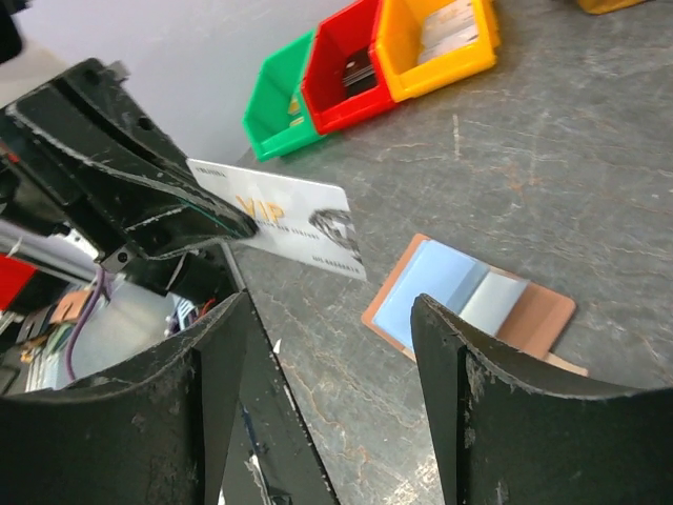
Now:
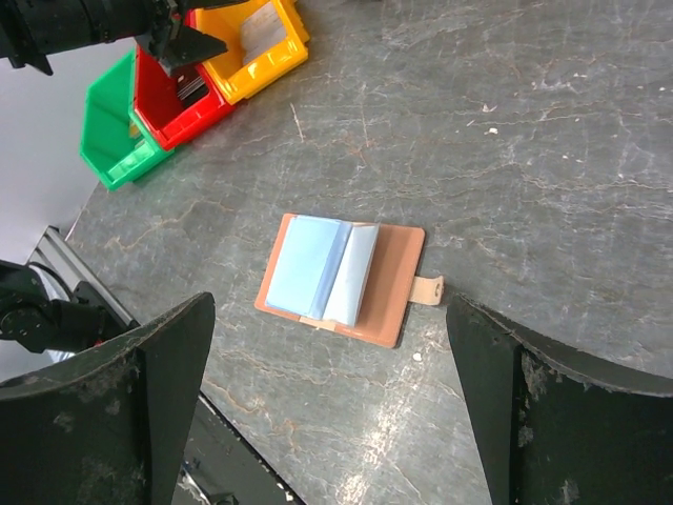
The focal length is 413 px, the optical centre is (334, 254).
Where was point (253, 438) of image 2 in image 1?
[324, 450]
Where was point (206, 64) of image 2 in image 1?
[381, 54]
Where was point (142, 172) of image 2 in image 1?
[291, 149]
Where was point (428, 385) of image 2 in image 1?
hidden
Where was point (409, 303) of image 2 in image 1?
hidden
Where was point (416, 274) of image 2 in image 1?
[551, 350]
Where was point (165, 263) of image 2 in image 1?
hidden
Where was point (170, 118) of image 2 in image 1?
[332, 103]
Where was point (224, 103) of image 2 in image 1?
[389, 99]
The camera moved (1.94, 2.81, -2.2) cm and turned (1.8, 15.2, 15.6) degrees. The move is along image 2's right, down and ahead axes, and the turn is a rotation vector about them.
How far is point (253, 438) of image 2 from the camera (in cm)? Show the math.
Same point in image 1: (324, 450)
Lens distortion: small
Without the rotation = (324, 450) rotated by (-1.8, -15.2, -15.6) degrees = (270, 482)
Shift in y = 482 − 438 = 44 px
Pixels from centre = 482 − 254 = 228 px
Depth = (focal length × move down − pixels from centre × move ahead) / shift = (413 × 2.81 − 228 × (-2.2)) / 44 = (1160.53 − (-501.6)) / 44 = 1662.13 / 44 = 37.8 cm
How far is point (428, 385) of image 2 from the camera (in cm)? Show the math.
Same point in image 1: hidden, so can't triangulate
Depth by eye ≈ 31.4 cm
